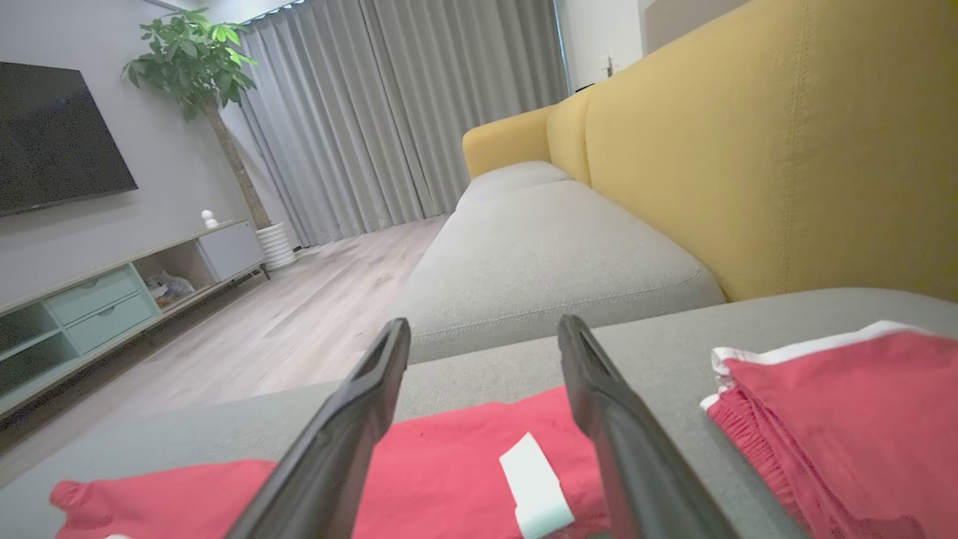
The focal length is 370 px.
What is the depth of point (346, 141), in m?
3.444
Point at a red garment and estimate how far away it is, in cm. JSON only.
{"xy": [836, 418], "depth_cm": 17.4}
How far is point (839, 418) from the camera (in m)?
0.174
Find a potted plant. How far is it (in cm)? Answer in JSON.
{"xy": [191, 64], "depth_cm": 244.9}
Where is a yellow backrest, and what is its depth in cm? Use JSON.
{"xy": [773, 132], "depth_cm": 41.6}
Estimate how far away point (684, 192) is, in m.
0.636
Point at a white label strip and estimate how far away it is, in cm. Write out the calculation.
Position in the image: (543, 513)
Opposite edges: (512, 494), (556, 476)
Size in the image = √((556 - 512)² + (494 - 476)²) = 48 px
True size ≈ 2.5 cm
Distance = focal length × true size / size in the image = 370 × 2.5 / 48 = 19.3 cm
